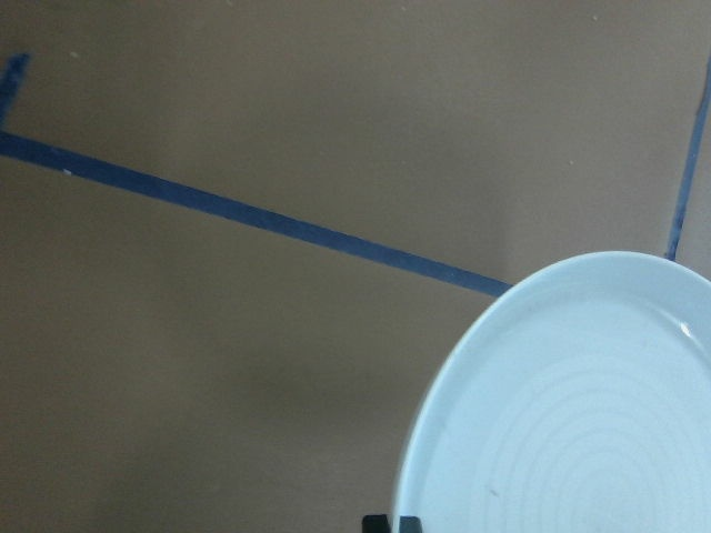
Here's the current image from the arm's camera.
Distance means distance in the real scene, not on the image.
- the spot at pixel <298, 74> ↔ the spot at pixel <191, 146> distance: 0.066 m
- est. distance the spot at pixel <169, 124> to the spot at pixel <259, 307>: 0.098 m
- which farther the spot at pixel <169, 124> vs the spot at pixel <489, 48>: the spot at pixel <489, 48>
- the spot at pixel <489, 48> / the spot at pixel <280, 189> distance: 0.153 m
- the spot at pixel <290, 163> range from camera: 0.267 m
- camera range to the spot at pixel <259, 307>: 0.264 m
